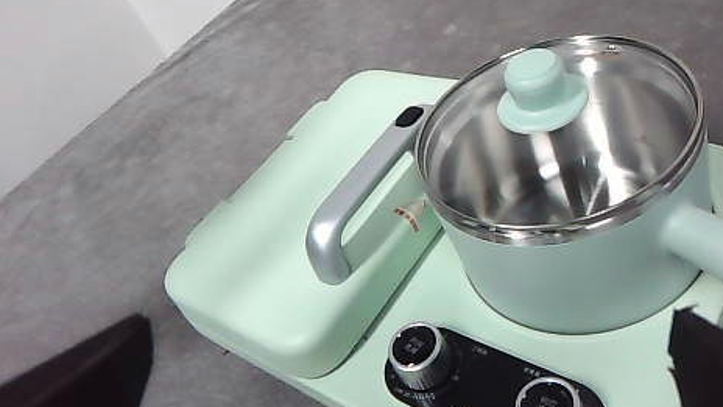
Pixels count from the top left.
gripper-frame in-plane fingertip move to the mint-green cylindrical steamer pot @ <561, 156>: right: 8.2 centimetres, then down: 6.0 centimetres
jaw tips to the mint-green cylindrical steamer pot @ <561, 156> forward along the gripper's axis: 25.1 centimetres
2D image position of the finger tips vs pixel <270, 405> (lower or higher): higher
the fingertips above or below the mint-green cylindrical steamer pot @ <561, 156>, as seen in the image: below
